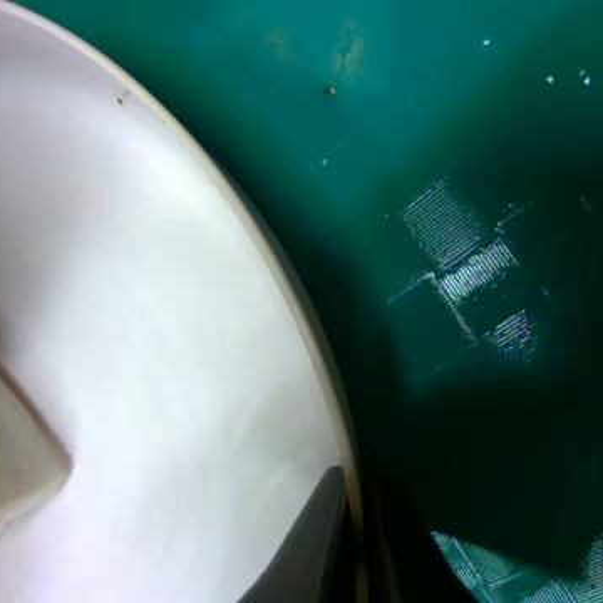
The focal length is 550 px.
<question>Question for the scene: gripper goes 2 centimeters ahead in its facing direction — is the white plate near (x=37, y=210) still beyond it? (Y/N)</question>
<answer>Y</answer>
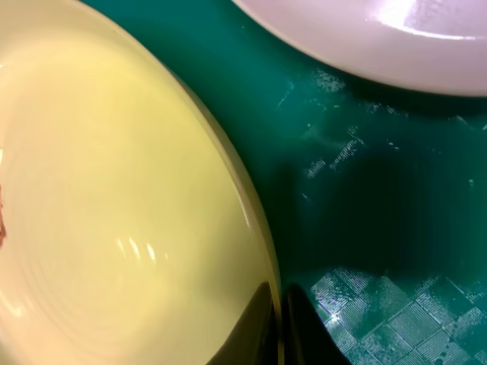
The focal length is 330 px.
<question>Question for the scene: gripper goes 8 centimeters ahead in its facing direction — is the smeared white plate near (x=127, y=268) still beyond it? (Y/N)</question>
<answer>N</answer>
